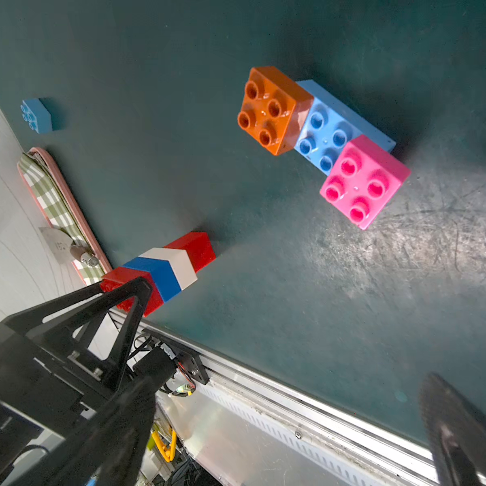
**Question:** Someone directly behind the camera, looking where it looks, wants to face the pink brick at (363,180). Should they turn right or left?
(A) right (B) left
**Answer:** A

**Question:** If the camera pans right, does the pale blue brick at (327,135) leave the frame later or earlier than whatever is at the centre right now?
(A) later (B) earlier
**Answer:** A

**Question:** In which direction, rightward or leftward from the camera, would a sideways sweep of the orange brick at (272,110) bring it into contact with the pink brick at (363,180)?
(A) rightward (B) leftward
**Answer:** A

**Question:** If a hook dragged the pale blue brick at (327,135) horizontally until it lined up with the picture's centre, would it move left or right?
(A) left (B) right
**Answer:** A

